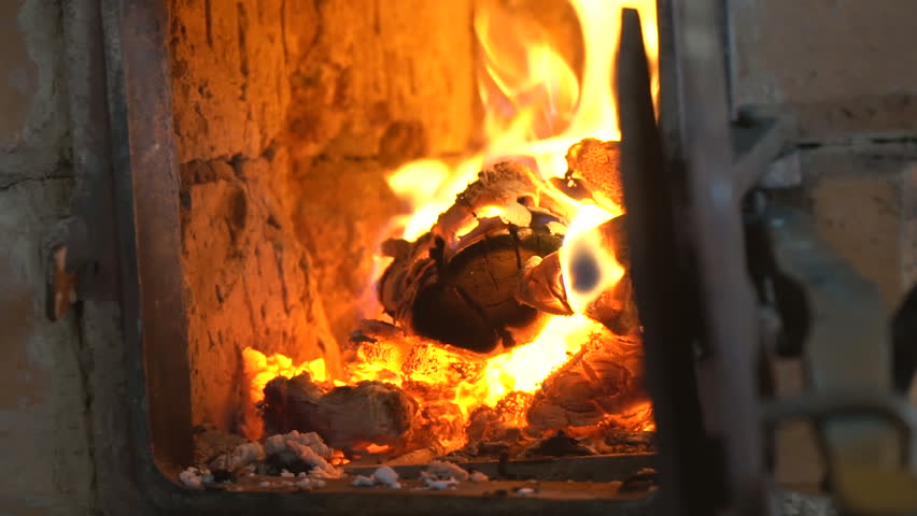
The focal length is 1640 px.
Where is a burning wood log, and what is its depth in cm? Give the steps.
Pixel: (474, 264)
Opposite edges: (420, 333), (536, 178)
Size in the image = sqrt((536 - 420)**2 + (333 - 178)**2) = 194 px
Real size ~ 10.5 cm
Depth = focal length * real size / size in the image = 1640 * 10.5 / 194 = 88.8 cm
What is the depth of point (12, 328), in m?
0.77
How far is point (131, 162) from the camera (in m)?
0.75
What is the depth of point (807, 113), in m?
0.68
